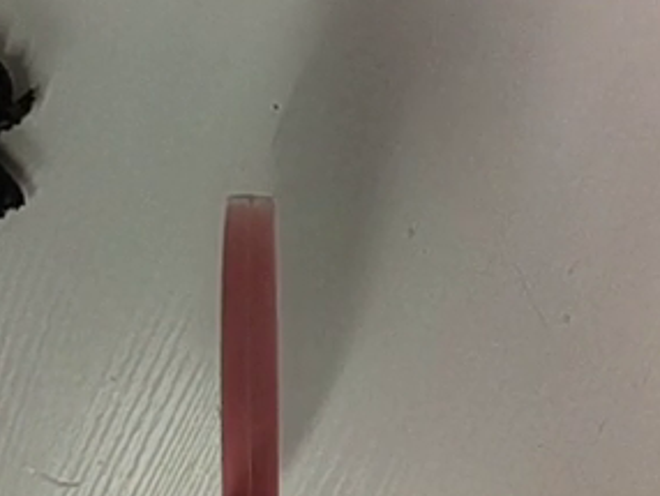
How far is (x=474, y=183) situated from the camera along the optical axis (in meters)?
0.292

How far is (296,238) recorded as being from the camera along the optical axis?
0.287 metres

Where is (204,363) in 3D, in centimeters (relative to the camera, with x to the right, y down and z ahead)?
(-4.6, 4.2, 28.5)

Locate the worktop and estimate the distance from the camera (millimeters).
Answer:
(571, 134), 295 millimeters

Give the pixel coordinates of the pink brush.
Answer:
(250, 365)

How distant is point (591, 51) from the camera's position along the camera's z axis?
0.966 feet

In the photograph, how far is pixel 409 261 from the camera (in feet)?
0.954

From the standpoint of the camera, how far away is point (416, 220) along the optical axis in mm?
290

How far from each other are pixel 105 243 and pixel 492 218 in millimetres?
143

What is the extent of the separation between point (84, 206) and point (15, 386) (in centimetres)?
7.4

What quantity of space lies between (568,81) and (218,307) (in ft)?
0.520

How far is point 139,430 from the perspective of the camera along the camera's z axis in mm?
284

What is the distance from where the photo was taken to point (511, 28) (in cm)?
29.1

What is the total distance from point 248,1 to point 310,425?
0.521 ft

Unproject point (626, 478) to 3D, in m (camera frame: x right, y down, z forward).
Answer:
(0.122, 0.094, 0.302)

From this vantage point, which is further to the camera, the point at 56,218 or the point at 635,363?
the point at 635,363

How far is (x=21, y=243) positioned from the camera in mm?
278
